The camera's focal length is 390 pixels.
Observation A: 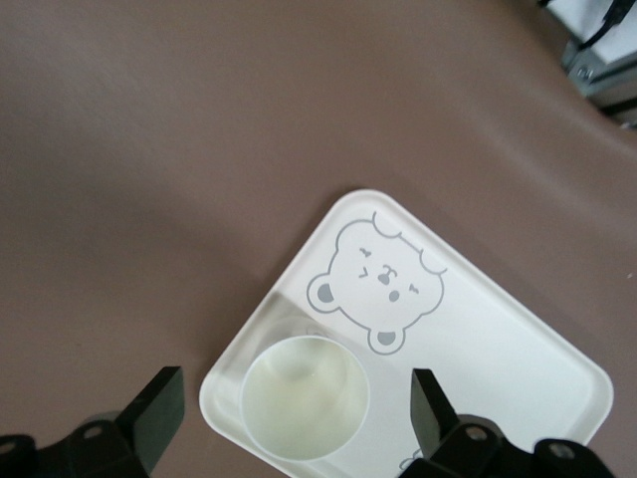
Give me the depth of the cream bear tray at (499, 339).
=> 32.6 centimetres
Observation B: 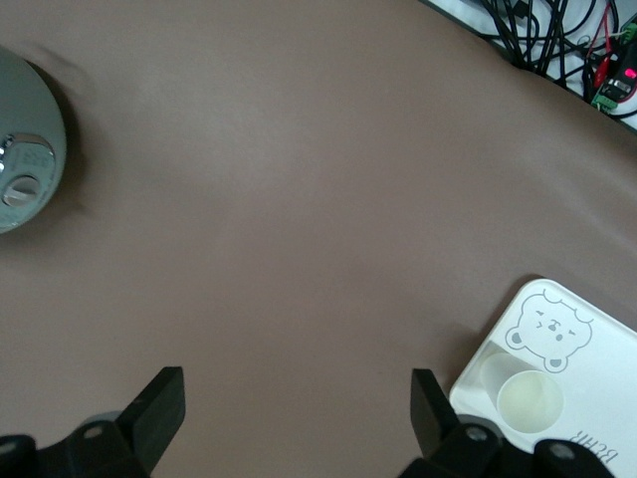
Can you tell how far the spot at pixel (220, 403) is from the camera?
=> 53.7 centimetres
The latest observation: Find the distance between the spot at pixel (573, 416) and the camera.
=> 51.8 centimetres
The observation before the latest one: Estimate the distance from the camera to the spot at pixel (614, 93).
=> 29.4 centimetres
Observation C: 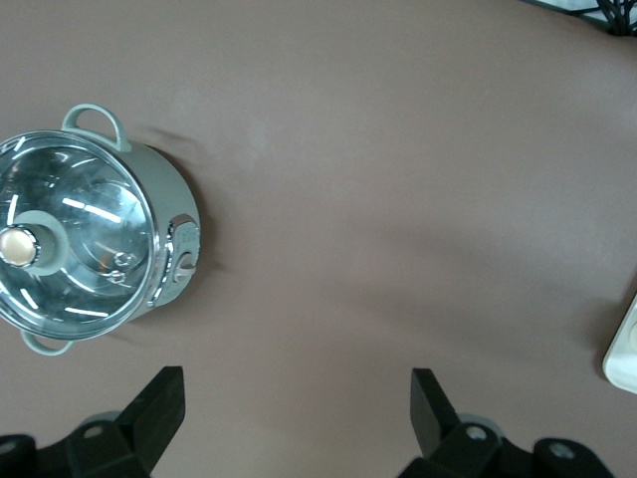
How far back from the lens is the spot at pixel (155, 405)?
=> 12.7 centimetres
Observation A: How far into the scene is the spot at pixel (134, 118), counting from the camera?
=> 27.6 centimetres
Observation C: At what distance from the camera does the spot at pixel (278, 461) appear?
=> 60.4 centimetres
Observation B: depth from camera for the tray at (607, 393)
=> 51.3 centimetres
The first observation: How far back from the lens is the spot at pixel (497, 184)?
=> 32.0 centimetres
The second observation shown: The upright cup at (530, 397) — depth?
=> 46.6 centimetres
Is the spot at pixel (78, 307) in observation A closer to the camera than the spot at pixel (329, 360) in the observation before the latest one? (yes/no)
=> yes
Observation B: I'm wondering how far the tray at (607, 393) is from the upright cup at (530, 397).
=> 13.7 centimetres
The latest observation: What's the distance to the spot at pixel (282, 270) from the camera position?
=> 56.1 centimetres
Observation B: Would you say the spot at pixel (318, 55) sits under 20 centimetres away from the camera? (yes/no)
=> no
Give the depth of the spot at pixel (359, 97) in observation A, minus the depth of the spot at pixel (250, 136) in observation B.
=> -20.6 centimetres
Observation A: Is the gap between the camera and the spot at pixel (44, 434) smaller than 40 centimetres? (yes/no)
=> yes
